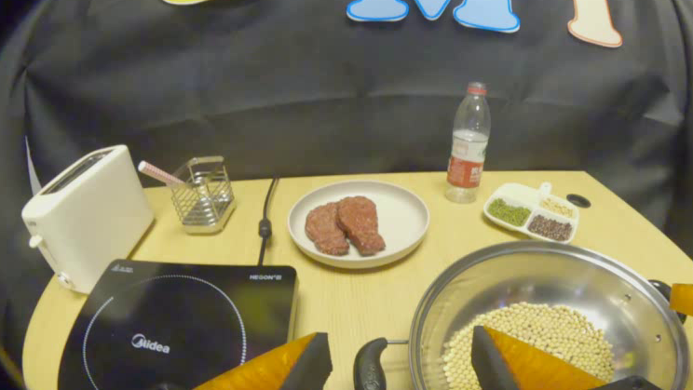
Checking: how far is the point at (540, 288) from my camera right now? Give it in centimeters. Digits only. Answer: 26.0
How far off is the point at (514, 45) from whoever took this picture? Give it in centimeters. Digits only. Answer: 46.1
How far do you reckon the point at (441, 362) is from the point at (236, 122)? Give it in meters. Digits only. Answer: 0.580
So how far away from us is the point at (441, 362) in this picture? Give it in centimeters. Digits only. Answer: 21.5
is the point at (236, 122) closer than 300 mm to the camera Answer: no
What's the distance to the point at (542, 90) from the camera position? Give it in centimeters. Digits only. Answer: 48.6
